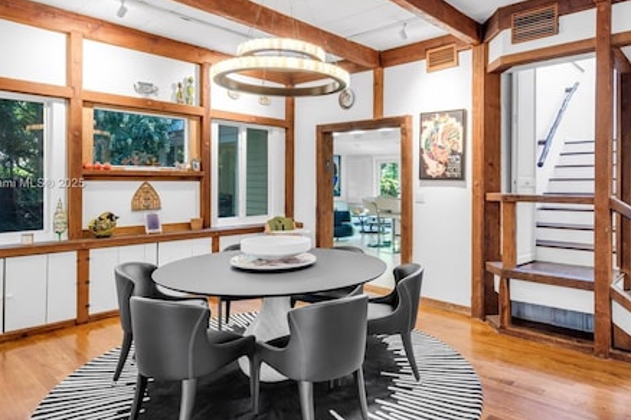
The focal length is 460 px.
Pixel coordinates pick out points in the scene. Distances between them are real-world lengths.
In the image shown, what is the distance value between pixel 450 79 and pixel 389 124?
882 mm

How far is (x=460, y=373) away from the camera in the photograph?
319 centimetres

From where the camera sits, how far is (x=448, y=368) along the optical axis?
3271 mm

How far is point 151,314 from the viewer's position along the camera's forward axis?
2335 mm

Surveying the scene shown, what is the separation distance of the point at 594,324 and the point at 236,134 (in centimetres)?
442

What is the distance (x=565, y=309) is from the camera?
390 centimetres

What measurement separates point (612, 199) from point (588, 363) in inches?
48.9

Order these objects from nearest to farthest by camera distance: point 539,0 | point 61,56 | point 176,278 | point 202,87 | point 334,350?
point 334,350 < point 176,278 < point 539,0 < point 61,56 < point 202,87

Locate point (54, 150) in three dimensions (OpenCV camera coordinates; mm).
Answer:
(-2391, -565, 4535)

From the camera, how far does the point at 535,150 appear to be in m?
4.86

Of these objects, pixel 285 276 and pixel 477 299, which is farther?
pixel 477 299

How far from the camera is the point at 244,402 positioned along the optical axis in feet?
9.35

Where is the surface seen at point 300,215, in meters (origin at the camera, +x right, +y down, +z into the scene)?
(-0.18, 0.06, 6.30)

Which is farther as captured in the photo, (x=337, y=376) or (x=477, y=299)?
(x=477, y=299)

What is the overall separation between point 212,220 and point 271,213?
2.95 ft

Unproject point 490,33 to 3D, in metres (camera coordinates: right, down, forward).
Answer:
(1.64, -1.65, 4.12)

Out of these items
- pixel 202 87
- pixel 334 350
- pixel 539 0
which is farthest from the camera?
pixel 202 87

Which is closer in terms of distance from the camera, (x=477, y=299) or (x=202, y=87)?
(x=477, y=299)

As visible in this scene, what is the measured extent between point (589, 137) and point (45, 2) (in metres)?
6.22

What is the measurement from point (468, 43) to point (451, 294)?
256 cm

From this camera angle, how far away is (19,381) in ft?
11.0

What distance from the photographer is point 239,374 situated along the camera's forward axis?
321 centimetres

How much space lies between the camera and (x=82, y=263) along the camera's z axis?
4.56 meters
